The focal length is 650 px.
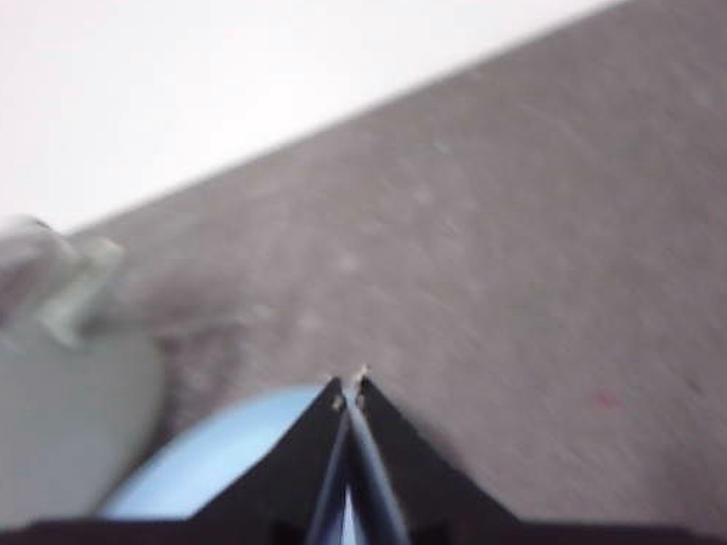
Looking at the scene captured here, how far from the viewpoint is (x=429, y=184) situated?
1.792 ft

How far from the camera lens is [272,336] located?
18.30 inches

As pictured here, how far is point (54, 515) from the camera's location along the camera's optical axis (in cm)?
33.1

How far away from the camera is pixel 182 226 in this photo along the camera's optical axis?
0.74m

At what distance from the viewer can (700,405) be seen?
0.27m

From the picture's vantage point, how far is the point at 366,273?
47.7 cm

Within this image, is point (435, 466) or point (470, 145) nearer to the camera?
point (435, 466)

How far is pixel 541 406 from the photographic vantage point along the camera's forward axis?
0.31m

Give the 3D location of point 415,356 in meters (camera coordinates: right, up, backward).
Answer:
(0.030, -0.049, -0.377)

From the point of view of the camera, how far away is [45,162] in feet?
2.82

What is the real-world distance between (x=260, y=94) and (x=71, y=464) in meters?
0.54

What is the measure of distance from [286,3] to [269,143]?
17.5cm

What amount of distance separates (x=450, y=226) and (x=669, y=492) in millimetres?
260

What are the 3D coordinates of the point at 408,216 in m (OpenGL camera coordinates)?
(0.036, 0.045, -0.521)

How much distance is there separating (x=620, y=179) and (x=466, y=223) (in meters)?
0.10

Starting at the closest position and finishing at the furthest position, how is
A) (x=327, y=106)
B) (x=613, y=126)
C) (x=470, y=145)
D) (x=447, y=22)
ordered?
(x=613, y=126)
(x=470, y=145)
(x=447, y=22)
(x=327, y=106)

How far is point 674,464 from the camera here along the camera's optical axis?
0.846 ft

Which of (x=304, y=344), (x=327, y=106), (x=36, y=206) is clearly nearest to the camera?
(x=304, y=344)

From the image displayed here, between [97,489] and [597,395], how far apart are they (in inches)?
10.30

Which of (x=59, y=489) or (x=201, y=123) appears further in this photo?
(x=201, y=123)

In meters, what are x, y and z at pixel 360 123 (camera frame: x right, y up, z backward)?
(-0.003, 0.171, -0.747)

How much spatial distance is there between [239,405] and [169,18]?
50.0cm

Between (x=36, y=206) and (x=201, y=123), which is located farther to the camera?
(x=36, y=206)
